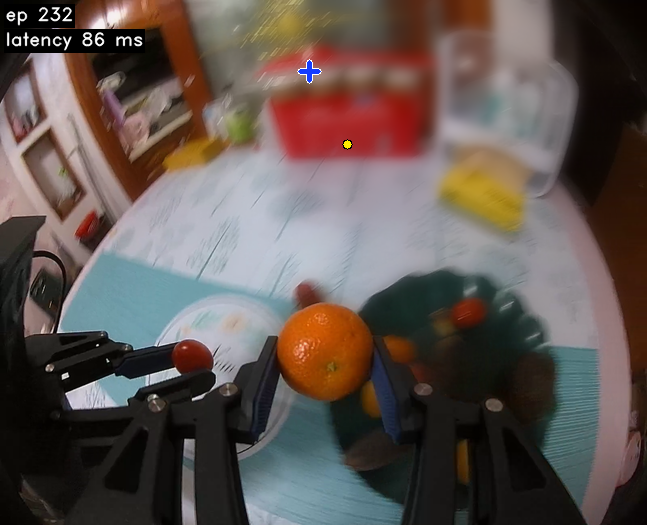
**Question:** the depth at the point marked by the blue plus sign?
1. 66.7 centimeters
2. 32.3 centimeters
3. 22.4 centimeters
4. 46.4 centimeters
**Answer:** 2

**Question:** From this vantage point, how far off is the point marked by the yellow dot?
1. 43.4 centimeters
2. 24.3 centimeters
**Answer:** 1

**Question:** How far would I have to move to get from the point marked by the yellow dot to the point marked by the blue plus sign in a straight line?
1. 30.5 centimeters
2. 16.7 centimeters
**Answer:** 2

